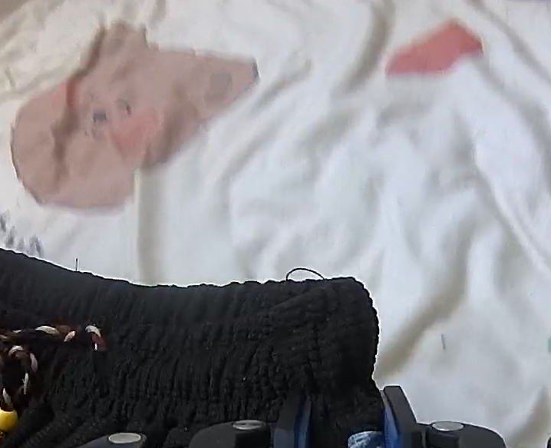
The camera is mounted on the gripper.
camera-to-spot at pixel (504, 409) distance: 21.3 centimetres
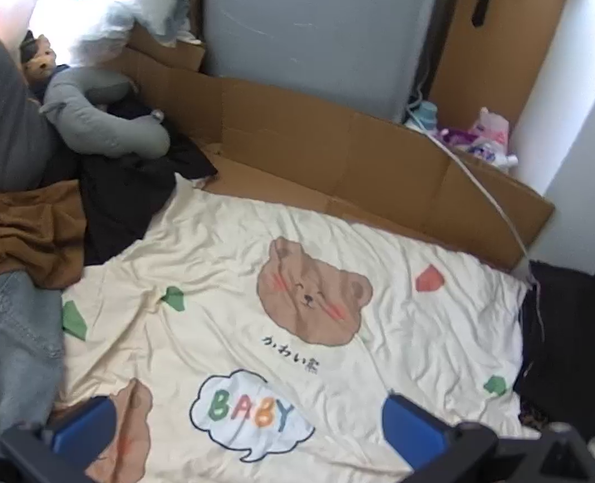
camera-to-spot at pixel (66, 309) distance: 57.4 centimetres
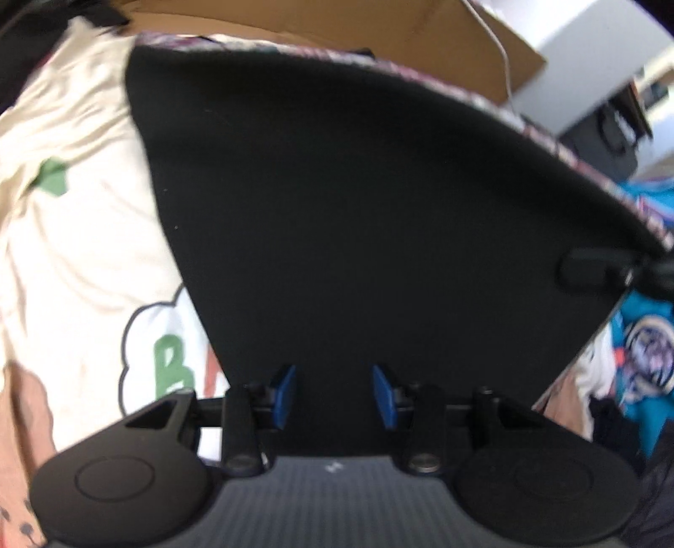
camera-to-spot at pixel (498, 67) distance: 43.7 centimetres
